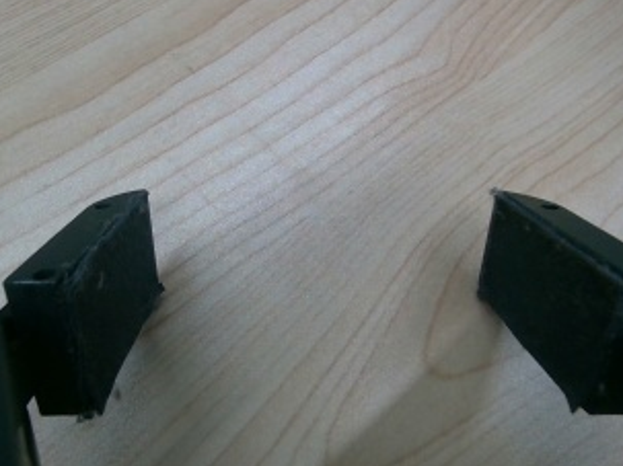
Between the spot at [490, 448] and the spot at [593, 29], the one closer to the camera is the spot at [490, 448].
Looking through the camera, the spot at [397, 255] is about 11.0 centimeters away.
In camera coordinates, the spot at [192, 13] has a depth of 13.8 centimeters.
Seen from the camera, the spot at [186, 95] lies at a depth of 12.4 centimeters.
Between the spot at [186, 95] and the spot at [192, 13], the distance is 3.3 centimeters.
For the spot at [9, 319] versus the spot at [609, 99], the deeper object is the spot at [609, 99].
